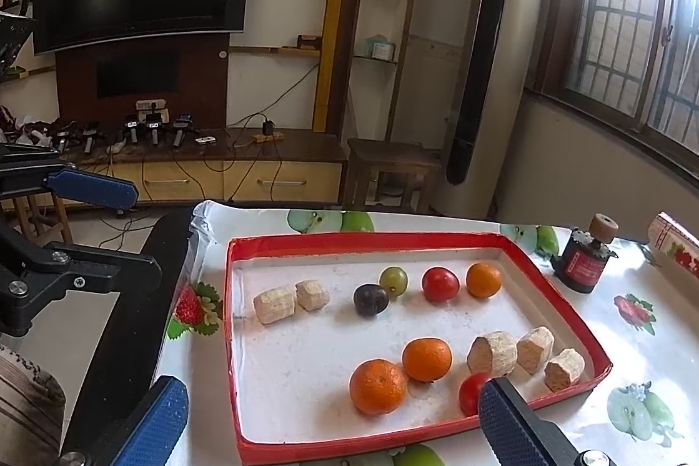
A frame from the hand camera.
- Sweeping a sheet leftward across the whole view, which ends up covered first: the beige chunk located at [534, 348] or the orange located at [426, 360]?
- the beige chunk
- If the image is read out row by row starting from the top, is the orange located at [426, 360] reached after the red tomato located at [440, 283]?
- yes
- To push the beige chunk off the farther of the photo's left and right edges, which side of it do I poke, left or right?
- right
